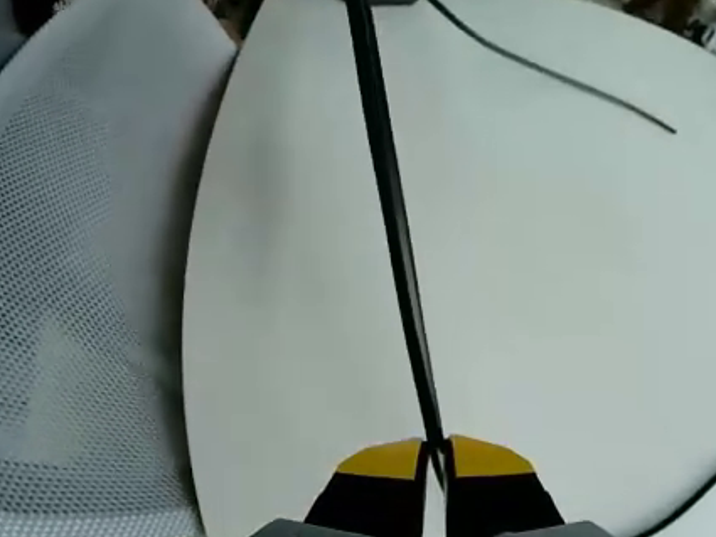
Compute the depth of pixel (199, 404) in camera coordinates. 17.4 centimetres.
Compute the depth of pixel (415, 462) in camera coordinates. 8.7 centimetres.
which is deeper pixel (263, 290) or pixel (590, 115) Pixel (590, 115).
How far from pixel (199, 404) is pixel (590, 115)? 39.0 centimetres.
Find the depth of pixel (678, 428). 14.5 centimetres.
